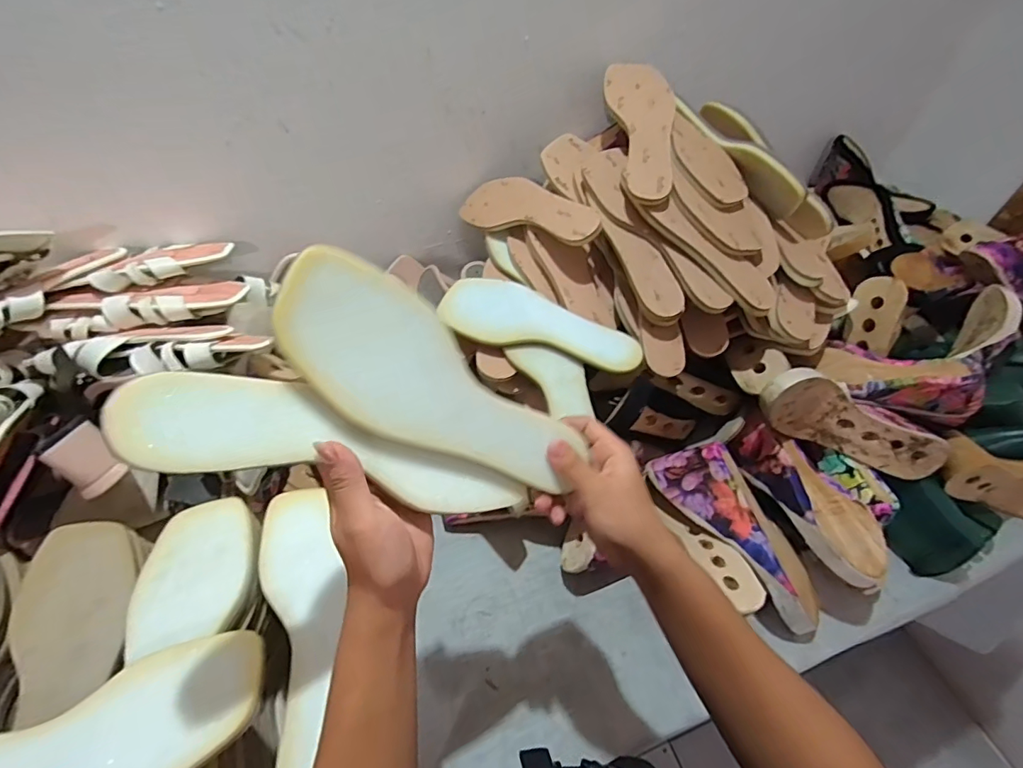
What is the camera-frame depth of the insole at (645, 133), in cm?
62.4
